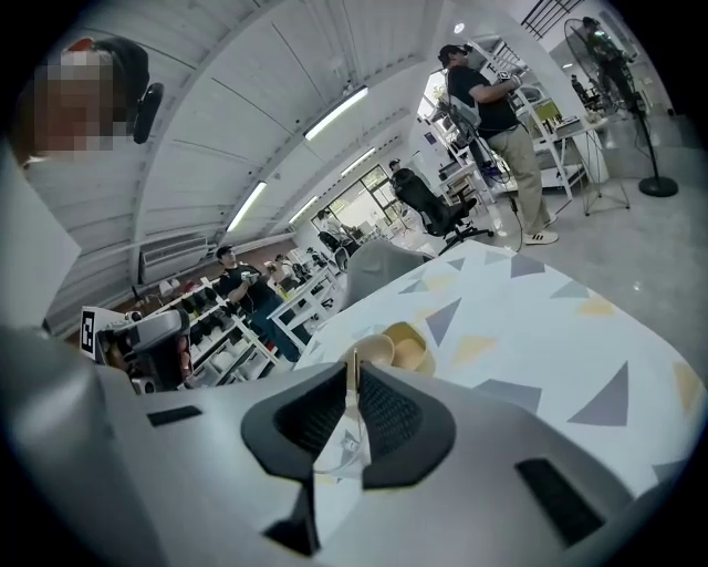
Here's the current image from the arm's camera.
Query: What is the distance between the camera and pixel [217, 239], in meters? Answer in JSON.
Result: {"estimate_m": 3.060}
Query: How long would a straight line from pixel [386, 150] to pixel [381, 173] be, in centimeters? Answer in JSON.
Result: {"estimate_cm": 90.6}
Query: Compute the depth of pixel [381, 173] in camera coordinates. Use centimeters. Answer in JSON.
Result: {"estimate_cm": 422.2}
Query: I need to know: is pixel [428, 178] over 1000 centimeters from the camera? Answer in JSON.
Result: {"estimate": false}
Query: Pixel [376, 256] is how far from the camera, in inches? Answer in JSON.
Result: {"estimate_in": 35.4}
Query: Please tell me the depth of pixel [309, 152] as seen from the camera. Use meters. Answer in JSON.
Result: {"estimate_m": 2.898}
